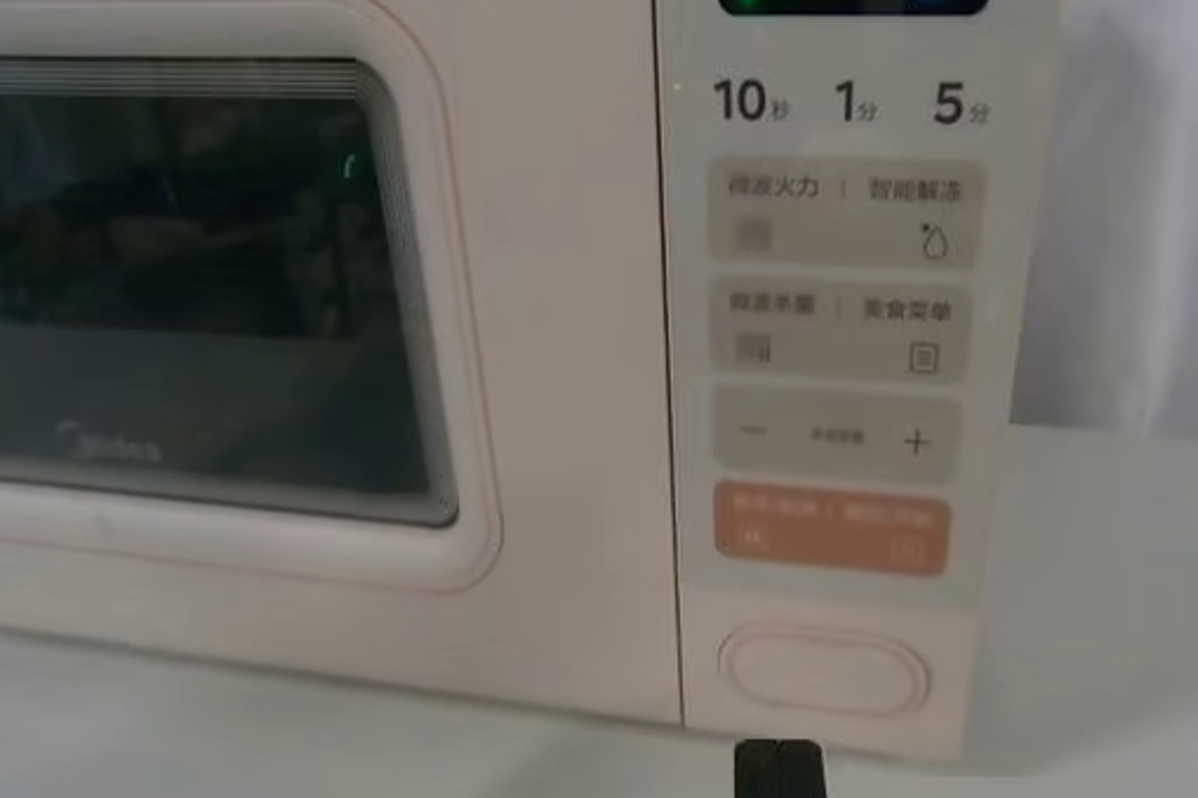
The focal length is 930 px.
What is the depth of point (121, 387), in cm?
26.5
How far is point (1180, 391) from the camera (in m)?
0.542
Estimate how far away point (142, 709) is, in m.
0.297
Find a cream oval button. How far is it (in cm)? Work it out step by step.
Pixel: (791, 667)
Opposite edges: (720, 658), (928, 682)
Size in the image = √((928 - 720)² + (682 - 658)²) = 209 px
True size ≈ 5.7 cm
Distance from the camera = focal length × true size / size in the image = 930 × 5.7 / 209 = 25.4 cm
